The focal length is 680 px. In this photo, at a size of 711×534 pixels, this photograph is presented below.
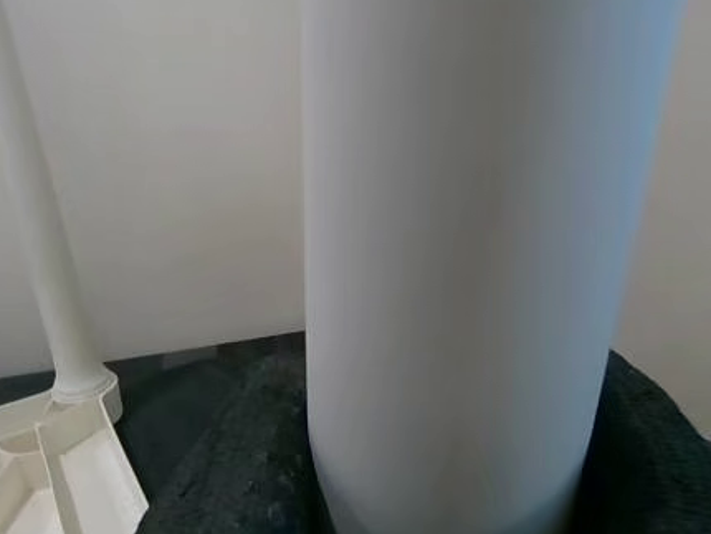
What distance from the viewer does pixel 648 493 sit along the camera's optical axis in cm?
5.9

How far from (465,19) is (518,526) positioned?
0.152ft

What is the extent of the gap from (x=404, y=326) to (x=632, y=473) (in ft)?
0.09

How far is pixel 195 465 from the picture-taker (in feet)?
0.21

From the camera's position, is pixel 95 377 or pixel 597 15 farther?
pixel 95 377

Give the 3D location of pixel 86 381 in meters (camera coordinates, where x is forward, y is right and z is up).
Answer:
(0.600, -0.237, -0.101)

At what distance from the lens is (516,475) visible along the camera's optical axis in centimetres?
6.1

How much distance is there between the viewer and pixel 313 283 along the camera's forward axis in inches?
2.53

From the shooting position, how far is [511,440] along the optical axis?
6.0cm

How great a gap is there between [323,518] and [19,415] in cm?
60.1

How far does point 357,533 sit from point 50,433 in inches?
22.70

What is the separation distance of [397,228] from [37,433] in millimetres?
586

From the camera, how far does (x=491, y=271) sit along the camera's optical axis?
0.06m

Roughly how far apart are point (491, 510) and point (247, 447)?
2.4 centimetres

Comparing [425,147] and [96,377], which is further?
[96,377]

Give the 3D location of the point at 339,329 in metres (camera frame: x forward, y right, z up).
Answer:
(0.061, -0.001, -0.006)

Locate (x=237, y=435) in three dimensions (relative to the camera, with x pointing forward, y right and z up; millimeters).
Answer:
(66, -12, -16)

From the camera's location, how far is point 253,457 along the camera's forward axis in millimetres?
63

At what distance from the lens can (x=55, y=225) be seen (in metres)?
0.56

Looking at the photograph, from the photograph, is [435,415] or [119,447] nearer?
[435,415]

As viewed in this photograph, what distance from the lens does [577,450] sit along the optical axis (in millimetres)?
65
